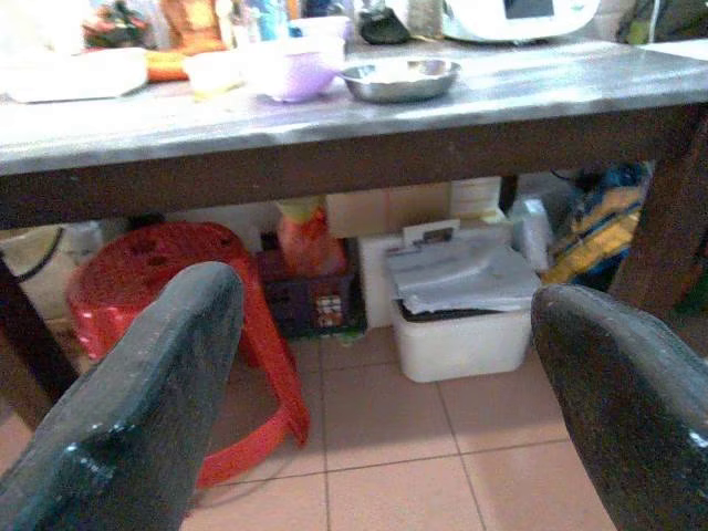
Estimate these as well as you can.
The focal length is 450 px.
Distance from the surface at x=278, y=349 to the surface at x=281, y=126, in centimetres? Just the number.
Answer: 48.6
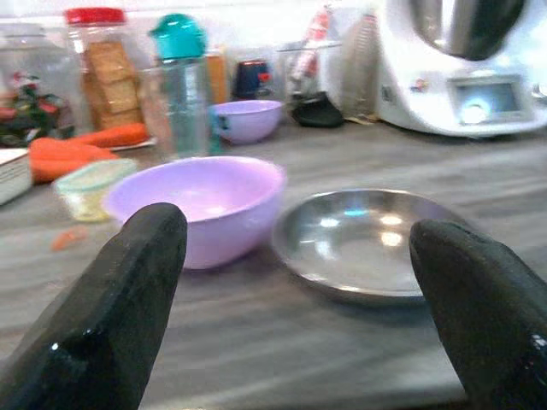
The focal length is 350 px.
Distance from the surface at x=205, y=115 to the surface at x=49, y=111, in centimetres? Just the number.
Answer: 34.4
